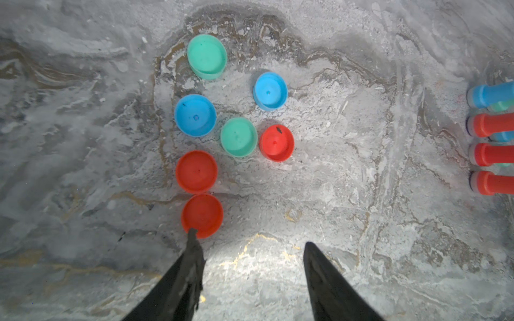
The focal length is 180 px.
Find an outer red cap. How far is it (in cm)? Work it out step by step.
Pixel: (277, 139)
Edges: (270, 159), (284, 126)
Apparent size = √((284 − 270)² + (159 − 126)²) = 36 px
Physical size ≈ 2.7 cm
Depth = focal length × physical size ÷ apparent size = 180 × 2.7 ÷ 36 = 13.5 cm
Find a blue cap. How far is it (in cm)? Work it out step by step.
Pixel: (195, 110)
Edges: (180, 130), (209, 101)
Apparent size = √((209 − 180)² + (130 − 101)²) = 41 px
Physical size ≈ 2.7 cm
Depth = focal length × physical size ÷ apparent size = 180 × 2.7 ÷ 41 = 11.9 cm
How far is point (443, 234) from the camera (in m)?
0.195
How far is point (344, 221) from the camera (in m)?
0.158
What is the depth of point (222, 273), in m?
0.125
